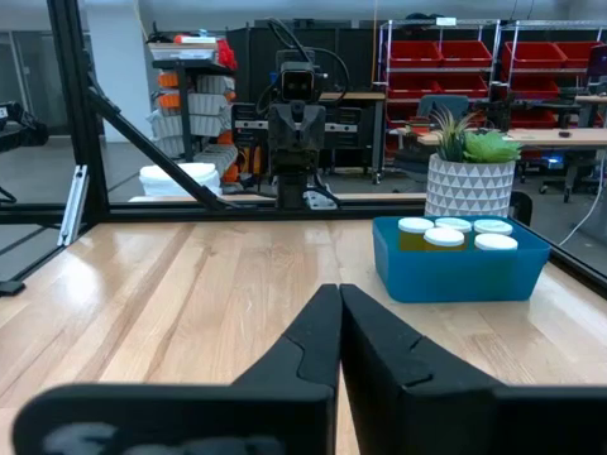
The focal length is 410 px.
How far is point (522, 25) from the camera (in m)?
3.949
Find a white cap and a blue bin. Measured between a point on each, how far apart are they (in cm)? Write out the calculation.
White cap: pixel (439, 235), depth ≈ 48.5 cm
Blue bin: pixel (473, 276), depth ≈ 45.3 cm
Difference in the image plane ≈ 5.2 cm
Depth difference = 48.5 - 45.3 = 3.2 cm
Distance = √(difference in the image plane² + depth difference²) = √(5.2² + 3.2²) = 6.1 cm
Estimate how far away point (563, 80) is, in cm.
377.6
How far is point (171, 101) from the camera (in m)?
2.632
